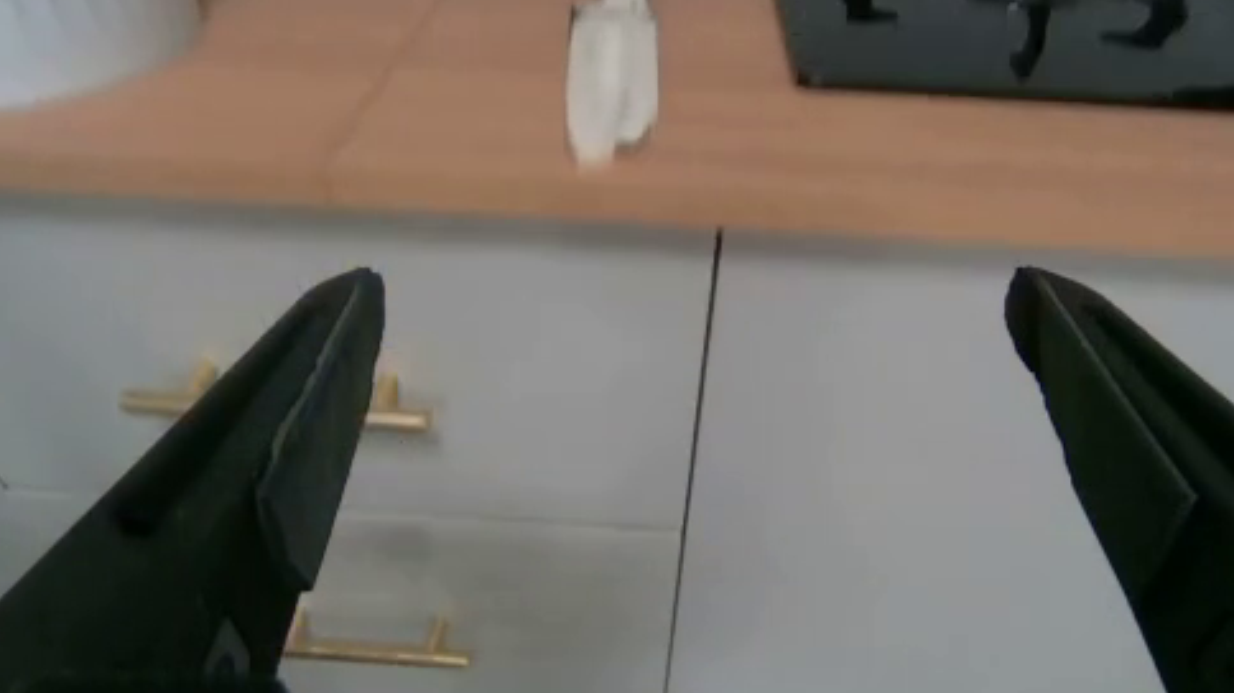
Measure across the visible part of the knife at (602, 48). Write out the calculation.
Real size: about 4.2 cm
Edges: (569, 48), (656, 48)
Size in pixels = 656 - 569 = 87 px
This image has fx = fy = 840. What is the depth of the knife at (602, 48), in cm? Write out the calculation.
Depth = focal length * real size / size in pixels = 840 * 4.2 / 87 = 40.6 cm
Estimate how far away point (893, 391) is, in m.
0.46
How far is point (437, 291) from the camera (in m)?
0.41
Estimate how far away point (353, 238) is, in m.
0.38
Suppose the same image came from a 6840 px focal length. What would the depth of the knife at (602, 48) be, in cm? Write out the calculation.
Depth = focal length * real size / size in pixels = 6840 * 4.2 / 87 = 330.2 cm
